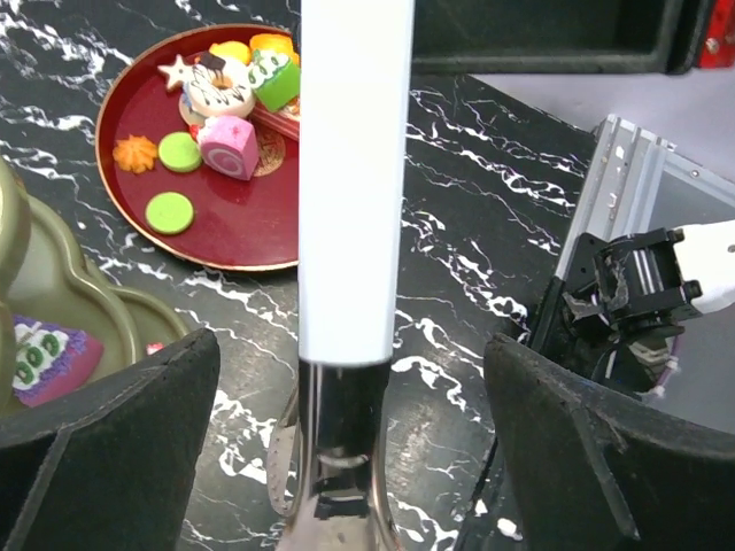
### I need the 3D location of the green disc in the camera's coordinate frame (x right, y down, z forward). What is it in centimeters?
(-18.3, -6.7, 48.3)

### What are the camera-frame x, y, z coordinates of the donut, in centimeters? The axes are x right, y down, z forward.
(-13.9, -18.7, 47.8)

